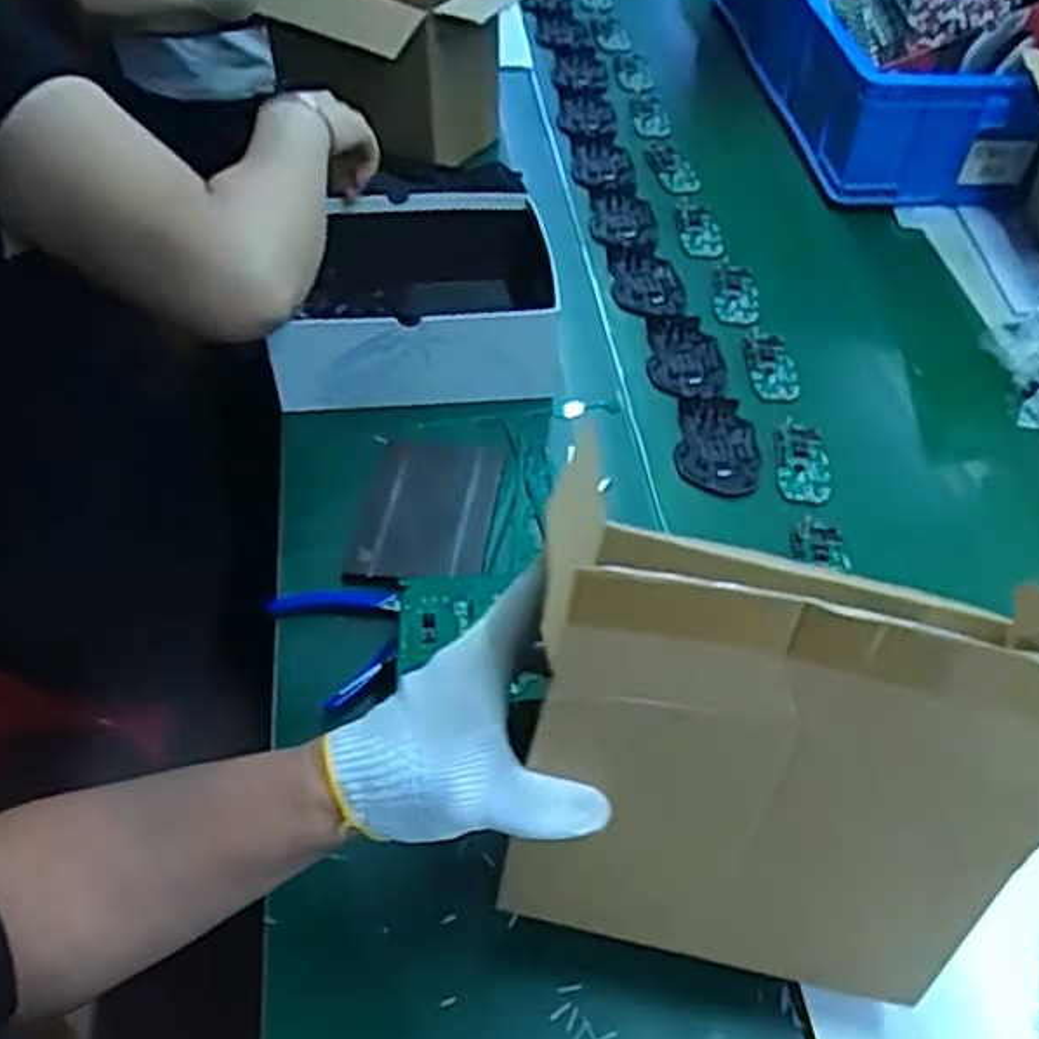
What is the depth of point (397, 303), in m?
0.81
